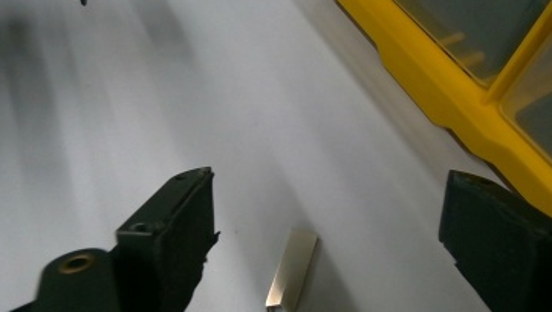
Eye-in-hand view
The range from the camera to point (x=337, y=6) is 223 mm.
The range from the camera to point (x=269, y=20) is 223 mm.
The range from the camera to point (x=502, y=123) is 138 mm.
